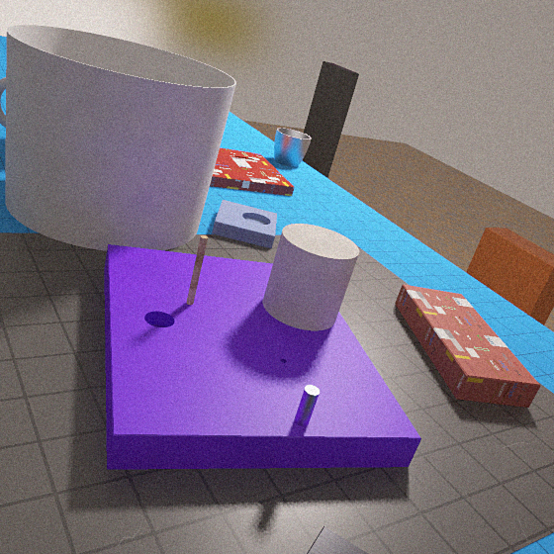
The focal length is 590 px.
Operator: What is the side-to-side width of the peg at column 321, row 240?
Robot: 5.3 centimetres
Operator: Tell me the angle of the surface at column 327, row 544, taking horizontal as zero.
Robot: 0°
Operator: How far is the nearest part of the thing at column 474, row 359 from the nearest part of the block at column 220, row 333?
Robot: 6.8 centimetres
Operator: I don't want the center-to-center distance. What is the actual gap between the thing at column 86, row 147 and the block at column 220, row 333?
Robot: 3.0 centimetres
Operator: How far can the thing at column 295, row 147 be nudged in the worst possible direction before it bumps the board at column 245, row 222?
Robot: 24.0 centimetres
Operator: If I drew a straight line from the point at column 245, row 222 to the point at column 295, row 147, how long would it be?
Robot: 29.0 centimetres
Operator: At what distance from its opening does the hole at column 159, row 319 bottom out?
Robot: 1.0 centimetres
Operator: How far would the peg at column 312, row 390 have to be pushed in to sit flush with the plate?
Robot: 2.0 centimetres
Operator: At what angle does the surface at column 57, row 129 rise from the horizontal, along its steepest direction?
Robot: 88°
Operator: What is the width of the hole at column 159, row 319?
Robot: 1.8 centimetres
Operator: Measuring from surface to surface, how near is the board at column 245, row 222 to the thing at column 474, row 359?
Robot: 12.4 centimetres
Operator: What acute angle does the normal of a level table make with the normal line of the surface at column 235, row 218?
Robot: 0°
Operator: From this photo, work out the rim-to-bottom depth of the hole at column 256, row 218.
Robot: 0.6 centimetres
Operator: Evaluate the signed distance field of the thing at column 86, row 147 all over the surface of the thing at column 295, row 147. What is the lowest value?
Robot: 26.1 centimetres
